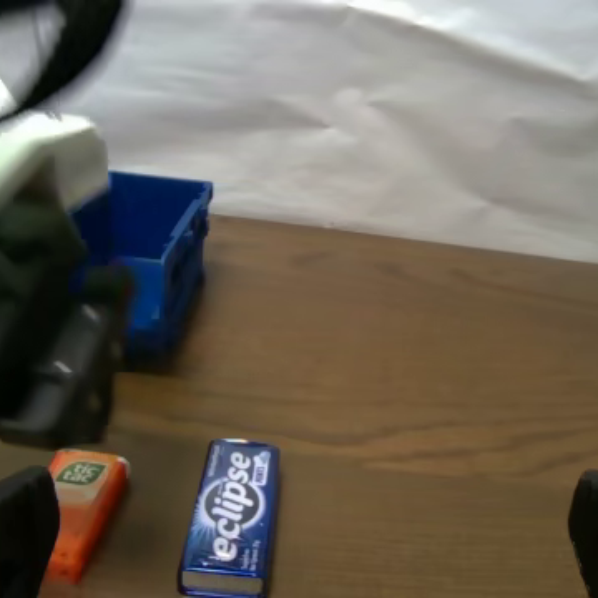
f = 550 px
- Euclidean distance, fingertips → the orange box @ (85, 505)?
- About 1.6 inches
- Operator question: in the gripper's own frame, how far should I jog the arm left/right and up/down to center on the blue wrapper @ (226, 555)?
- 1.6 inches left and 5.3 inches down
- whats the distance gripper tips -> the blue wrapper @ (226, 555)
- About 6.4 inches
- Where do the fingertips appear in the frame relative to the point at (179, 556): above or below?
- Above
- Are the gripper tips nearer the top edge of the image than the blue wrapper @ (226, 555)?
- Yes
